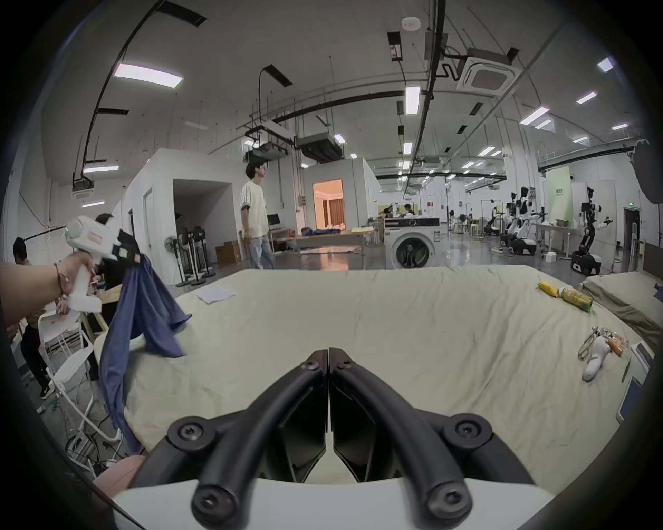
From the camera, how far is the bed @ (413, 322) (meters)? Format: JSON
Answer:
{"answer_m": 0.520}
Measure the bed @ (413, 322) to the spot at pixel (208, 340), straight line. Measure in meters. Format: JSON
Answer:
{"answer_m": 0.610}
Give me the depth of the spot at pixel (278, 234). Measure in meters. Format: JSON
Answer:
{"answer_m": 6.631}
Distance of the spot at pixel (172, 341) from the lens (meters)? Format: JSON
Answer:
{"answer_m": 0.423}
